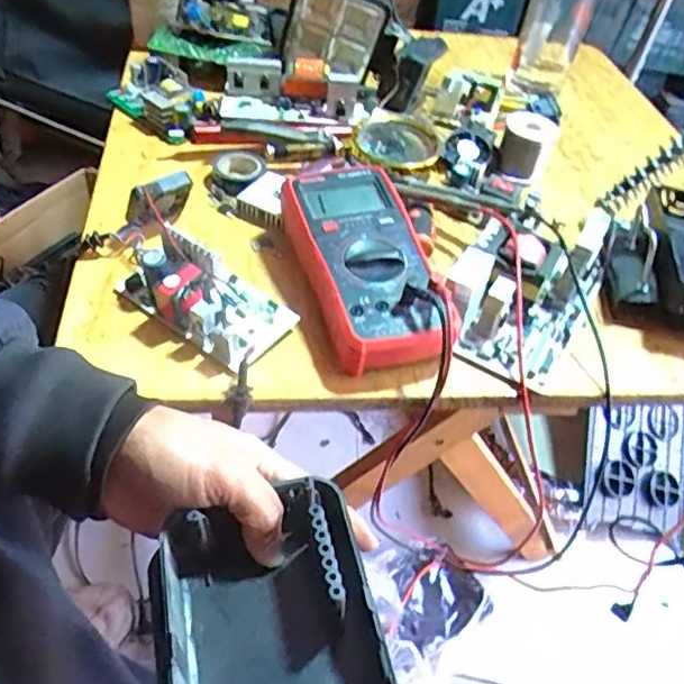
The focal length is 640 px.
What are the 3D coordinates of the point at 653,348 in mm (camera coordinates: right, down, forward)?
(252, 5, 518)

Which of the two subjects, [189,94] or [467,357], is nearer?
[467,357]

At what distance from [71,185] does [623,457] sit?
3.392ft

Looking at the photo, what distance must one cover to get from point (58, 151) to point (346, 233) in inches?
43.29

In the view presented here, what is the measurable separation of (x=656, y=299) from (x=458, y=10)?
96.5 centimetres

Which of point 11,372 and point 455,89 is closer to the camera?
point 11,372

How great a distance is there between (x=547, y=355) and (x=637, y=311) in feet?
0.35

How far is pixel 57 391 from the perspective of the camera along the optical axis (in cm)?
33.6

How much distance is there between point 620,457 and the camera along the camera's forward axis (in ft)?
3.22

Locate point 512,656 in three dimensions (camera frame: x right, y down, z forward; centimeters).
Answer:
(22.5, 41.5, 84.1)

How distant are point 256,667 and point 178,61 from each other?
0.60 m

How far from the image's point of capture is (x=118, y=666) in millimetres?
446

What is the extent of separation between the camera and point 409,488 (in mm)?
1030

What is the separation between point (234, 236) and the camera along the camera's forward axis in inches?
21.48

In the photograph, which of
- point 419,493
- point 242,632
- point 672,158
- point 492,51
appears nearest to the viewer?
point 242,632

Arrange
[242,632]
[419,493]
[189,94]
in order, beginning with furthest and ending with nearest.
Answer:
1. [419,493]
2. [189,94]
3. [242,632]

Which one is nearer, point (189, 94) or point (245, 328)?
point (245, 328)

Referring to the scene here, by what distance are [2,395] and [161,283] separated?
0.14 m

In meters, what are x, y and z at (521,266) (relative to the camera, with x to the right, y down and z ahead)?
(0.133, -0.056, 0.473)

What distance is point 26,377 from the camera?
0.34 m

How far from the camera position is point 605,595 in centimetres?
86.0

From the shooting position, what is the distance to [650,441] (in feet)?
3.30

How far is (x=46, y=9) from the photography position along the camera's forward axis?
3.575 feet
